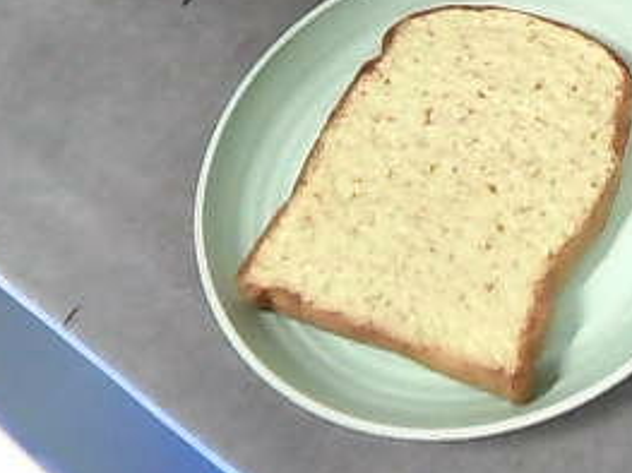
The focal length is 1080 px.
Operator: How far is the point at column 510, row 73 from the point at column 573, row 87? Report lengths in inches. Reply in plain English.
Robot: In the real scene, the point at column 510, row 73 and the point at column 573, row 87 are separated by 1 in, point to point.
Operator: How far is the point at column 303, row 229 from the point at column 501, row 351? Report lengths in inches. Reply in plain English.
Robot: In the real scene, the point at column 303, row 229 and the point at column 501, row 351 are separated by 3 in, point to point.
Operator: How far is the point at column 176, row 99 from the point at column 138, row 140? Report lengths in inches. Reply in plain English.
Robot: In the real scene, the point at column 176, row 99 and the point at column 138, row 140 are separated by 1 in, point to point.
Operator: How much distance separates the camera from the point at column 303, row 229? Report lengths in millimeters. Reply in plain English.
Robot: The z-distance from the camera to the point at column 303, row 229 is 397 mm.
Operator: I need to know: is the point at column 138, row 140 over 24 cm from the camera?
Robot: Yes.
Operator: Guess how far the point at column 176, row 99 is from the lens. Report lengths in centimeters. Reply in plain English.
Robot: The depth of the point at column 176, row 99 is 48 cm.
